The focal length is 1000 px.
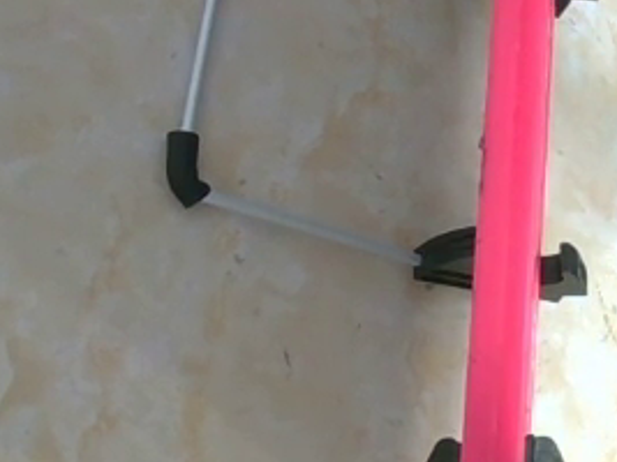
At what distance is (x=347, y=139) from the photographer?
40.1 centimetres

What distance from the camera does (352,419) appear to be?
1.238ft

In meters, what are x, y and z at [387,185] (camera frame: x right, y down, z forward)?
(0.033, -0.018, 0.407)

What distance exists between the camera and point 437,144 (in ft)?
1.391

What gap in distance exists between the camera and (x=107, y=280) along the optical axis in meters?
0.342

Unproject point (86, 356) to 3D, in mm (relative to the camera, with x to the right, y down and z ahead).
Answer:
(-69, 41, 333)

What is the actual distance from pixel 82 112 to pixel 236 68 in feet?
0.201

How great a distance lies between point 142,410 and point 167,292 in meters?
0.041

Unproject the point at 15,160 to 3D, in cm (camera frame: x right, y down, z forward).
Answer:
(-8.9, -2.1, 33.6)

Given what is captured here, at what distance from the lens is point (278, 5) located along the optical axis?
39.8 cm

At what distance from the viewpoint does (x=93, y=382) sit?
33.3 cm

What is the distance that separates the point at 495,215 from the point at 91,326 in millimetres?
257

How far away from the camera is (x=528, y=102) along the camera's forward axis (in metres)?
0.099

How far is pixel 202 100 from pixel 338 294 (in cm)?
8.6

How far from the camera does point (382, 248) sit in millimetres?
398

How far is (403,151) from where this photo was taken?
41.5 cm

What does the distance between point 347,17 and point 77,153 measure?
127 millimetres
